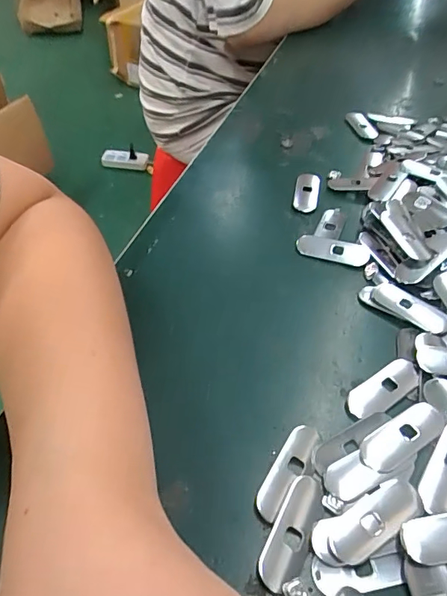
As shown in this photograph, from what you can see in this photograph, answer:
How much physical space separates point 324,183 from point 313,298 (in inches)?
5.13

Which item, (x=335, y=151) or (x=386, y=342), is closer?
(x=386, y=342)

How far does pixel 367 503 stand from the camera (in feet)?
0.689

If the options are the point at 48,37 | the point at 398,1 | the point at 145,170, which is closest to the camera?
the point at 398,1

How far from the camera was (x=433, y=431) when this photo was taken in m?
0.233

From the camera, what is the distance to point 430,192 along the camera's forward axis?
34.8cm

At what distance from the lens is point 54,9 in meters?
2.388

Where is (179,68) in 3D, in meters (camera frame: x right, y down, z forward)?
(-0.074, -0.384, 0.756)

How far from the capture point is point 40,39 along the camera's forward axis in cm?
221.1

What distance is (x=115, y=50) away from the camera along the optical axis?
181.5cm

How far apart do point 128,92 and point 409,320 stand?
1879 millimetres

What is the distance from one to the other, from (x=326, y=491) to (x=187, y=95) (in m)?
0.717

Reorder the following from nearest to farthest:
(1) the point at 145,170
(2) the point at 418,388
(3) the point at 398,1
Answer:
(2) the point at 418,388 < (3) the point at 398,1 < (1) the point at 145,170

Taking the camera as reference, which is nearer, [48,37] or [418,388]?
[418,388]

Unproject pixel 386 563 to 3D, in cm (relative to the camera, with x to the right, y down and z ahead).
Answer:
(7.0, 11.5, 19.6)

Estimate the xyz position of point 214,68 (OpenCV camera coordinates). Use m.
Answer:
(-0.016, -0.388, 0.764)

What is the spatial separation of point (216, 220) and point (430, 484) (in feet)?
0.755

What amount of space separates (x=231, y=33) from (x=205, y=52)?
0.489ft

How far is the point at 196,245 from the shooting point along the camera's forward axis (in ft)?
1.115

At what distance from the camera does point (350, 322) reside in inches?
11.23

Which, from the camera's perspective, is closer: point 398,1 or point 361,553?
point 361,553

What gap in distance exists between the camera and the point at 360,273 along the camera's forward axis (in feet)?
1.024

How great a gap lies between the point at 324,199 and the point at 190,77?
1.663ft
